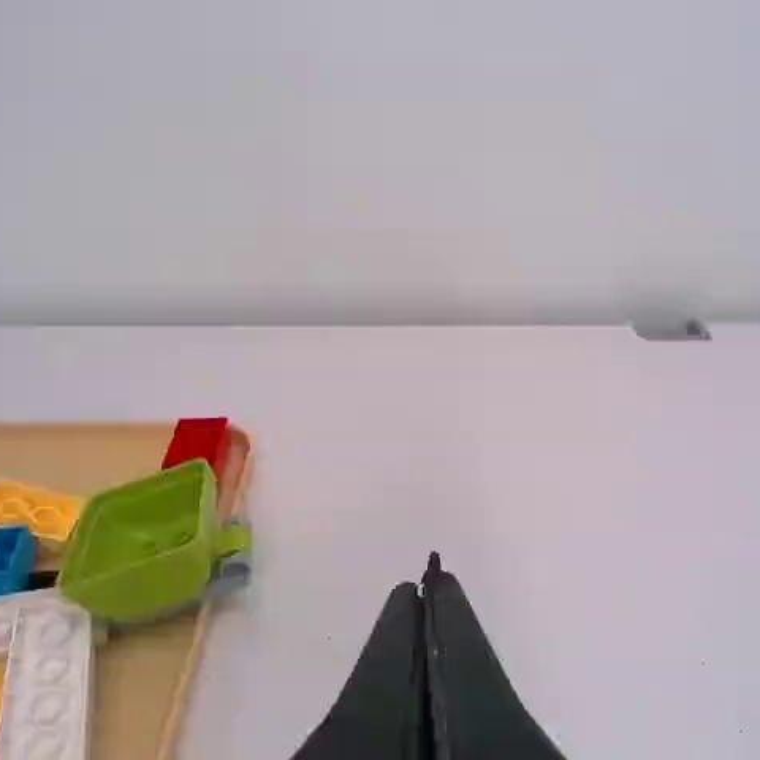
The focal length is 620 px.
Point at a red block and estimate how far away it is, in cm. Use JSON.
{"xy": [198, 439], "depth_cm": 38.3}
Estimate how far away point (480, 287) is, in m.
0.579
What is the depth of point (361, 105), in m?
0.492
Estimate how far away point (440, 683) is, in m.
0.065
